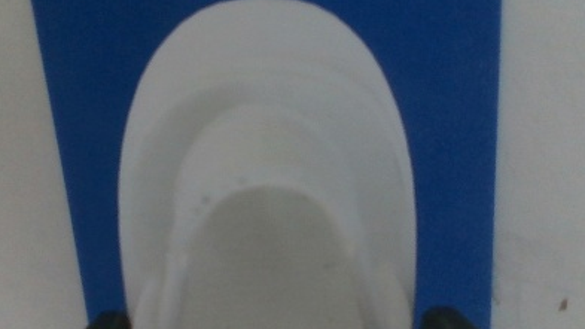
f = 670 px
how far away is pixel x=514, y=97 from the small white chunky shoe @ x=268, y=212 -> About 3.2 inches.
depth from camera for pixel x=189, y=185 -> Roughly 3.8 inches from the viewpoint.
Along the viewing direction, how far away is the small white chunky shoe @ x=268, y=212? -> Somewhere near 3.6 inches.
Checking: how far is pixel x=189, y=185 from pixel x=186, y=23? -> The distance is about 2.5 inches.
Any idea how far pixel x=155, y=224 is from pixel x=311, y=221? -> About 1.2 inches, straight-line.
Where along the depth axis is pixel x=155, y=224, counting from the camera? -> Estimated at 4.2 inches.
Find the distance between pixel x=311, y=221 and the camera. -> Somewhere near 3.6 inches.
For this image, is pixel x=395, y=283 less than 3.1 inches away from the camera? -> No.
